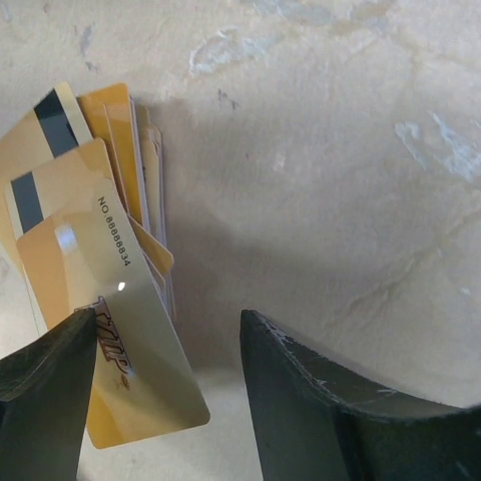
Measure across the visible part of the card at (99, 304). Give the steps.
Real size ≈ 8.3 cm
Endpoints: (60, 209), (154, 435)
Apparent size = sqrt((154 - 60)^2 + (435 - 209)^2) = 245 px
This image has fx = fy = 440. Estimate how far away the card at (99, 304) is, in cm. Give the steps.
Depth = focal length * real size / apparent size = 440 * 8.3 / 245 = 14.9 cm
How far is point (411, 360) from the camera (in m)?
0.128
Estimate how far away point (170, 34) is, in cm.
15.8
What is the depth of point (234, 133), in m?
0.149
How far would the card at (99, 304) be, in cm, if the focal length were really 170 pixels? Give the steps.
Depth = focal length * real size / apparent size = 170 * 8.3 / 245 = 5.8 cm
